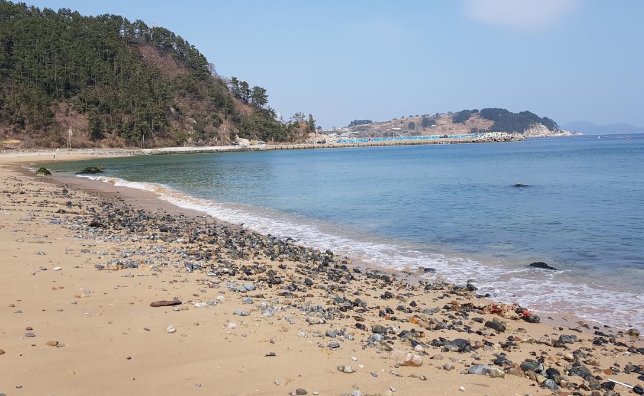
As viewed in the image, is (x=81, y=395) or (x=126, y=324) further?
(x=126, y=324)

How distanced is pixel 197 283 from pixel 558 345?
613 centimetres

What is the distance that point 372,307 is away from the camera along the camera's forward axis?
8.29m

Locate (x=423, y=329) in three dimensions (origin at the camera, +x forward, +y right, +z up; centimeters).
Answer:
(728, 156, -203)

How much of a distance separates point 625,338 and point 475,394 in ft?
13.1

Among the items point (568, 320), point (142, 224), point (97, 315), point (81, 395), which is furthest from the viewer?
point (142, 224)

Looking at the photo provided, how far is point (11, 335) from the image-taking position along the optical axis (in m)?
5.58

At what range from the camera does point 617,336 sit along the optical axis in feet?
24.5

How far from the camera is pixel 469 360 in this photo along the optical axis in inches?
237

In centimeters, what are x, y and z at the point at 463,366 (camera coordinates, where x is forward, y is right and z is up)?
(578, 173, -207)

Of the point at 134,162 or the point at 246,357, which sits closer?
the point at 246,357

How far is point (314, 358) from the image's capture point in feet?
18.7

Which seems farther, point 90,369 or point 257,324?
point 257,324

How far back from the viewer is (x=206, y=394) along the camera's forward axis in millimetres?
4601

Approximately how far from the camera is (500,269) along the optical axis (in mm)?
11743

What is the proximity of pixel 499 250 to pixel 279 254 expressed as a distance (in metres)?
6.47

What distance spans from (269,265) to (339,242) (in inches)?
177

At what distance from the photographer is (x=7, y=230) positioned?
12620mm

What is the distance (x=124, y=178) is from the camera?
4184 cm

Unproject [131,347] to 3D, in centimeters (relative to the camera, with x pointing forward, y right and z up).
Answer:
(561, -223, -175)

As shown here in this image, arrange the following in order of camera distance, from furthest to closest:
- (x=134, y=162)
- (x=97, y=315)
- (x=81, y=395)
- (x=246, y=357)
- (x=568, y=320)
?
1. (x=134, y=162)
2. (x=568, y=320)
3. (x=97, y=315)
4. (x=246, y=357)
5. (x=81, y=395)

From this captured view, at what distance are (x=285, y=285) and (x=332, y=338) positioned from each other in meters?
3.06

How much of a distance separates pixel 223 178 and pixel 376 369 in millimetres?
38779
